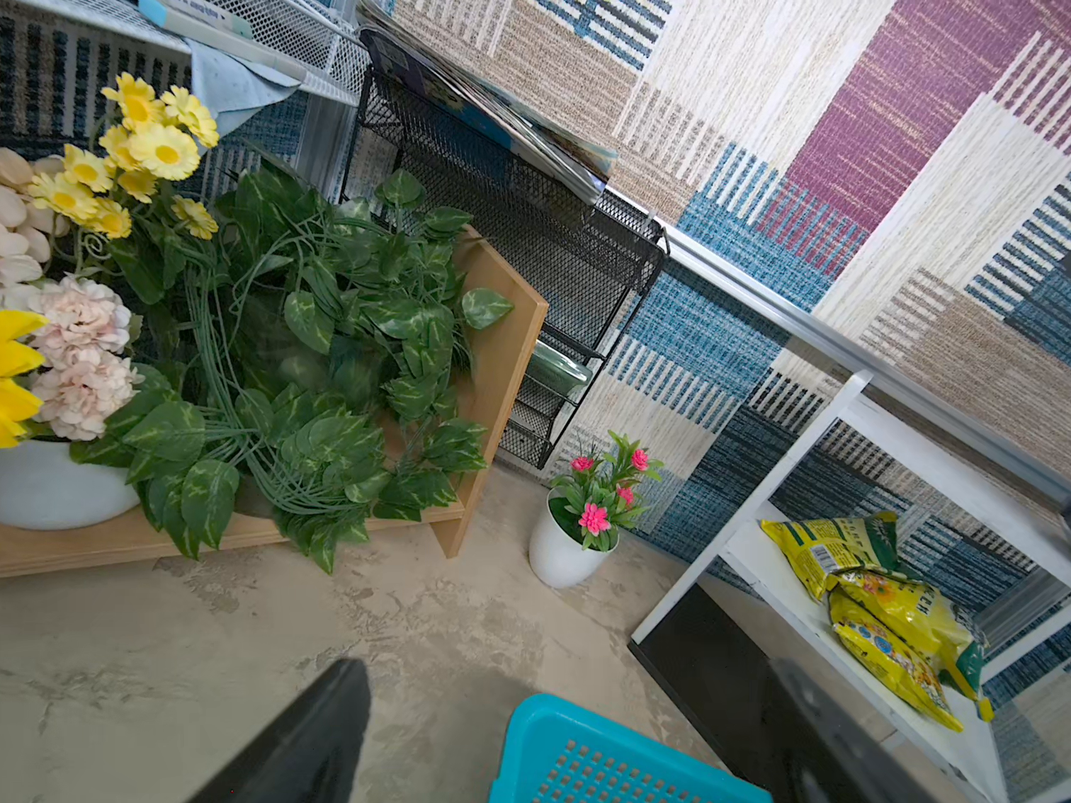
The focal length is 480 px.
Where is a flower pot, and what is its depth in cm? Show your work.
Location: (564, 564)
Edges: (535, 529), (594, 572)
Apparent span = sqrt((594 - 535)**2 + (572 - 529)**2) = 73 px
Real span ~ 8.3 cm
Depth = focal length * real span / apparent span = 480 * 8.3 / 73 = 54.6 cm
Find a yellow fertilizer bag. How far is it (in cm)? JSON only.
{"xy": [890, 659], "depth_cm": 41.3}
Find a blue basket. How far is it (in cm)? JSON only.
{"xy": [593, 786], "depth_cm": 34.1}
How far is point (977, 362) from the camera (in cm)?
61.6
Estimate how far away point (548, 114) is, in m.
0.582
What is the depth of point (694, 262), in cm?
60.0
